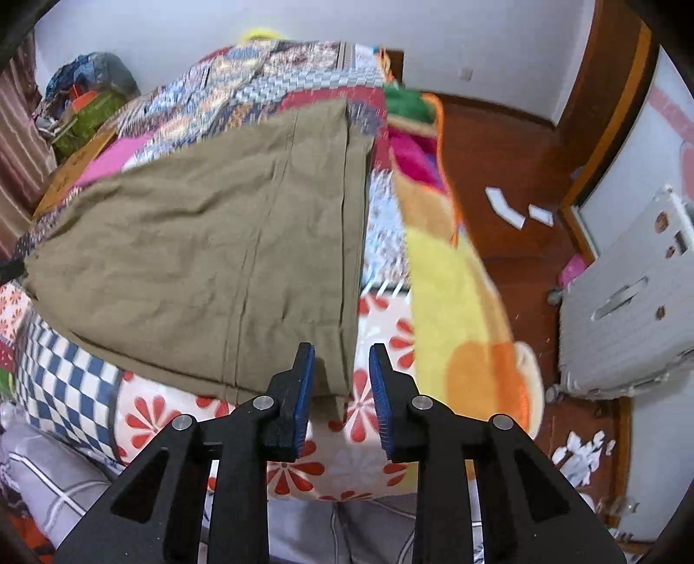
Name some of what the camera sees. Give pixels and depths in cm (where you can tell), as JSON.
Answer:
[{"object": "white suitcase", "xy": [629, 295]}, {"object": "yellow-orange blanket", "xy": [456, 278], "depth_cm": 19.1}]

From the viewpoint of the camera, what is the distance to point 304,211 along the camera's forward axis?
0.206 m

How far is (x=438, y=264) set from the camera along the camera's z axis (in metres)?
0.196

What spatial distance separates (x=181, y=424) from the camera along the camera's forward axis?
2.41 inches

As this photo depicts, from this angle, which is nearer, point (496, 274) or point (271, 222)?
point (271, 222)

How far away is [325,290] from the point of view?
169 millimetres

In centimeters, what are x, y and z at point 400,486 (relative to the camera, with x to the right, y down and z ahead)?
(3.7, 11.9, 12.5)

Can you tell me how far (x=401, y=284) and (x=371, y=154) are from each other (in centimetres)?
16.5

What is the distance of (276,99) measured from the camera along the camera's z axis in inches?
13.35

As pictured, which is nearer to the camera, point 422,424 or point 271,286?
point 422,424

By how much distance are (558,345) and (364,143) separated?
88.0 cm

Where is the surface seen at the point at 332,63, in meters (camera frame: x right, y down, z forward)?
(-0.015, -0.464, 0.412)

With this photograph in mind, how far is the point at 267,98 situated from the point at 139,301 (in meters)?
0.376

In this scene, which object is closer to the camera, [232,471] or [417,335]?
[232,471]

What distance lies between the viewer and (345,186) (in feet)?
0.729

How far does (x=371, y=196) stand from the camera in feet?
0.788

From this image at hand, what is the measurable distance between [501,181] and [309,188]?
3.858 feet

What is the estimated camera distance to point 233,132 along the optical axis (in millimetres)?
260
